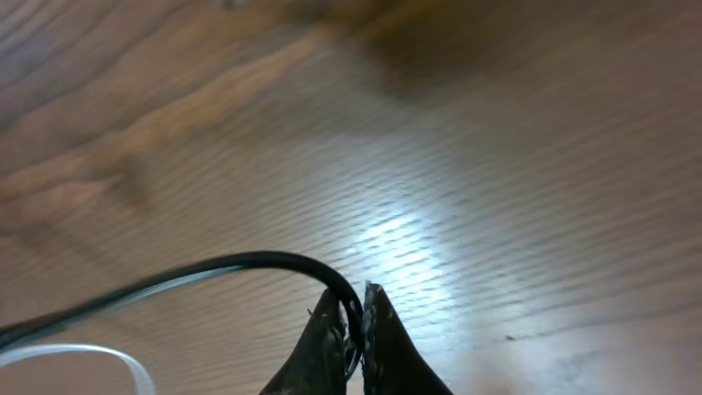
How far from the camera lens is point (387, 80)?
0.15 m

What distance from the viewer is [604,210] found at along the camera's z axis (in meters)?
0.15

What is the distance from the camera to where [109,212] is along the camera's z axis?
0.665 feet

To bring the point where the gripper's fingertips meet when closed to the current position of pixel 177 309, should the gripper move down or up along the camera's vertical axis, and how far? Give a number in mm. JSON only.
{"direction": "down", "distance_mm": 36}

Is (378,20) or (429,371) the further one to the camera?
(378,20)

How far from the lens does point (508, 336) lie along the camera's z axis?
18.3 centimetres

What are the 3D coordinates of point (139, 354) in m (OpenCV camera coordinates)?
(-0.144, 0.111, 0.245)

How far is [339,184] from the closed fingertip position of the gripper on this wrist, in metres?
0.09

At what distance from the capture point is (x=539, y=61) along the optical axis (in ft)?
0.44

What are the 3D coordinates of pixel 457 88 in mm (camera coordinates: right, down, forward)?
(45, -44, 144)

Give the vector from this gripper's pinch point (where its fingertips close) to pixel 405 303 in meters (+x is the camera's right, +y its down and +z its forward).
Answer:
(0.031, 0.022, 0.093)

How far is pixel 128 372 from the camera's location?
0.837 ft

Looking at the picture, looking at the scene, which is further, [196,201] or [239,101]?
[196,201]

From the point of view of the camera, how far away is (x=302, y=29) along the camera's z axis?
0.481ft

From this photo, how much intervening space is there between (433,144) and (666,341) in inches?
5.80

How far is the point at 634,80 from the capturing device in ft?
0.43

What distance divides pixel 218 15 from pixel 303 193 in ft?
0.28

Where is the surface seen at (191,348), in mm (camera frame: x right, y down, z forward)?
(-103, 100, 233)

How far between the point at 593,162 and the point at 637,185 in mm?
21

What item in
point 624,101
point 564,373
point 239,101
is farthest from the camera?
point 564,373

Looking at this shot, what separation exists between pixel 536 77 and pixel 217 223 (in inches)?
6.49

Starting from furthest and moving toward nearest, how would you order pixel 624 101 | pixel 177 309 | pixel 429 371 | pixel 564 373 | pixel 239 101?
pixel 177 309
pixel 564 373
pixel 239 101
pixel 624 101
pixel 429 371

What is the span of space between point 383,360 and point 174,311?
0.20 meters

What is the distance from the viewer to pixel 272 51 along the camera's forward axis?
0.15 metres

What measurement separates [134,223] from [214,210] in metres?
0.05

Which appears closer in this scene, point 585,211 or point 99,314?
point 585,211

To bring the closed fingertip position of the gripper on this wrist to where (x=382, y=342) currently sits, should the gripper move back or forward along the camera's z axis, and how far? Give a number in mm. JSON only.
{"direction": "back", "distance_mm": 26}
